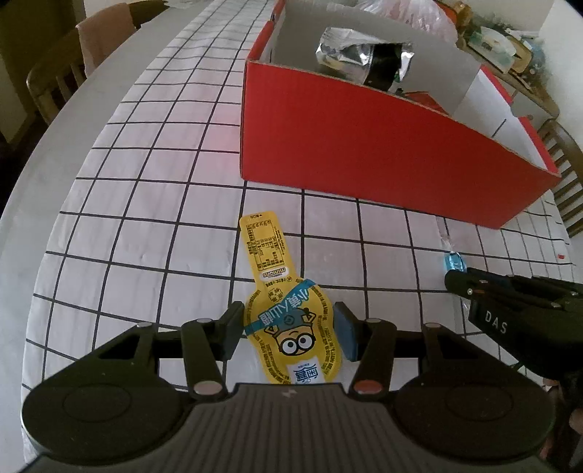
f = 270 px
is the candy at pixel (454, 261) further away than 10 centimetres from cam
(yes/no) yes
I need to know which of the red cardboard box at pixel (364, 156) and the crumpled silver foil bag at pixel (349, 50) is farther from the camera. red cardboard box
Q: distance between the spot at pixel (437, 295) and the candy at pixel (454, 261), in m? 0.034
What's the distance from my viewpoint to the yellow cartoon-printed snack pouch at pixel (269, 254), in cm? 16.7
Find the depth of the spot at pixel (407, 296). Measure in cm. 19.2
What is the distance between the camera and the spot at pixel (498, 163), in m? 0.149
